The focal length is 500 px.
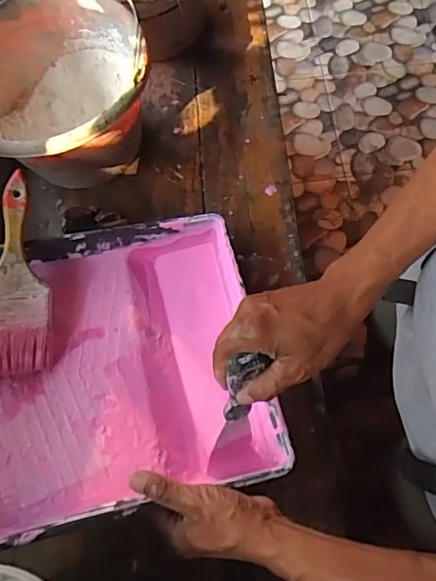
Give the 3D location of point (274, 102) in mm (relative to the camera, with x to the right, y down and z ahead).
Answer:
(85, -283, 715)

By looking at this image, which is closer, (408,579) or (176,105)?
(408,579)

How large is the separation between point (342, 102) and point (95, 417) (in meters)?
1.422

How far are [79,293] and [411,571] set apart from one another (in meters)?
0.409

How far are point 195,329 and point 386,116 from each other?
50.33 inches

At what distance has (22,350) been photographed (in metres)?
0.515

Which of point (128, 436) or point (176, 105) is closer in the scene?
point (128, 436)

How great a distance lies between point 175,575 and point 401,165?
131.7cm

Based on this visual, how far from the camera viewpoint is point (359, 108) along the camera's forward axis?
157.9 cm

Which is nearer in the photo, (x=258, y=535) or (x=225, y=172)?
(x=258, y=535)

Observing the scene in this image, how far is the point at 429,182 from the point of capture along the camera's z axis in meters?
0.353

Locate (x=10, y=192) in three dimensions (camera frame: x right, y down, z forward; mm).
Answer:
(-221, -106, 534)

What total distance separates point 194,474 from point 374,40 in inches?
65.74

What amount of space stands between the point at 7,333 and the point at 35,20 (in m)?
0.422

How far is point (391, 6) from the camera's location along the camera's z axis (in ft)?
5.604

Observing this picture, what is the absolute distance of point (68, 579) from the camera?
521mm

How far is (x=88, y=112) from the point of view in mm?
711

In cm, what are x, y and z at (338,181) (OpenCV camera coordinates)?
(37.7, -34.1, 150.3)

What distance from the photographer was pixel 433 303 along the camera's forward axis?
35.8cm

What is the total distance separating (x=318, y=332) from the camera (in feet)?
1.195

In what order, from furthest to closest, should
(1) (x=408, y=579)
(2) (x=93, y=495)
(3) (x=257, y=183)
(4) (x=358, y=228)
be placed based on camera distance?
(4) (x=358, y=228)
(3) (x=257, y=183)
(2) (x=93, y=495)
(1) (x=408, y=579)

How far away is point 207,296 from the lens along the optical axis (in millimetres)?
608

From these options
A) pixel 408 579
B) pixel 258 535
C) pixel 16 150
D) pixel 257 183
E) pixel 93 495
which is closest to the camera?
pixel 408 579
